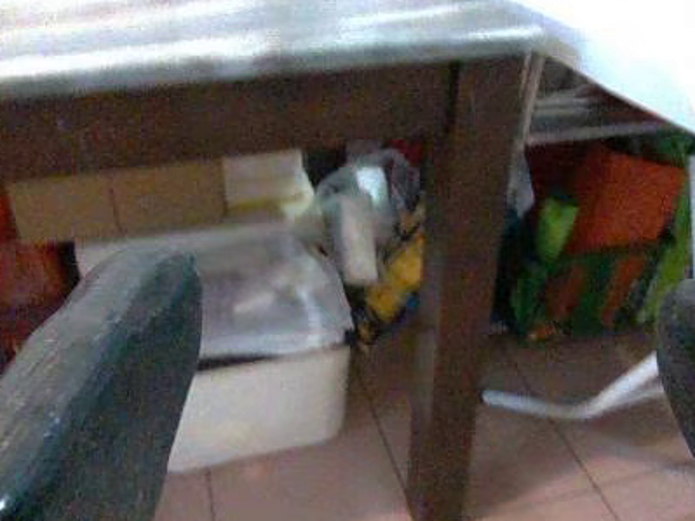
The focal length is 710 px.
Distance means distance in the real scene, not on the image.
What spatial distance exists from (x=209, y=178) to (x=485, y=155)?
0.555 m

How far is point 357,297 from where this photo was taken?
117.3 centimetres

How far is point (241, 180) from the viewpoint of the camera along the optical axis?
1.131m

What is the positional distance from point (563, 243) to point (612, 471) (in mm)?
363

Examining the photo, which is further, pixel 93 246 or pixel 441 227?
pixel 93 246

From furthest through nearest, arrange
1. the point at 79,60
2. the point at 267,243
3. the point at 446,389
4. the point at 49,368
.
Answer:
the point at 267,243, the point at 446,389, the point at 79,60, the point at 49,368

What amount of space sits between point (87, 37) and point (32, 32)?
0.155ft

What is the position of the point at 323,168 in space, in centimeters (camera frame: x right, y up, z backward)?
(-4.1, 15.9, -121.5)

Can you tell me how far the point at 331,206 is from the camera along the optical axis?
1140 millimetres

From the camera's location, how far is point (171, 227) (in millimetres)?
1110

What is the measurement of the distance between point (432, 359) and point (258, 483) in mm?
399

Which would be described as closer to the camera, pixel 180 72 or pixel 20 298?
pixel 180 72

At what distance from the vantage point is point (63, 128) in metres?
0.518

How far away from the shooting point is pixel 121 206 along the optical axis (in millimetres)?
1065

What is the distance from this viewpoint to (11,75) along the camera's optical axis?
0.479 metres

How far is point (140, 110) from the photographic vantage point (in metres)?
0.522

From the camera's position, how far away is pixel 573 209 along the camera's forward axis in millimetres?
1098

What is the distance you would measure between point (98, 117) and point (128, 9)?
0.140 metres

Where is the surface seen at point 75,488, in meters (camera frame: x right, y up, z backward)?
(-0.024, -0.020, -0.064)

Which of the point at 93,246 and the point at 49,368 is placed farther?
the point at 93,246

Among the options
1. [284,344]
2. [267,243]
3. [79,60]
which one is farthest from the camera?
[267,243]

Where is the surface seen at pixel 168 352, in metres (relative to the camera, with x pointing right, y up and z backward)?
(-0.022, -0.011, -0.087)

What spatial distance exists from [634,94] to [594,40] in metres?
0.064
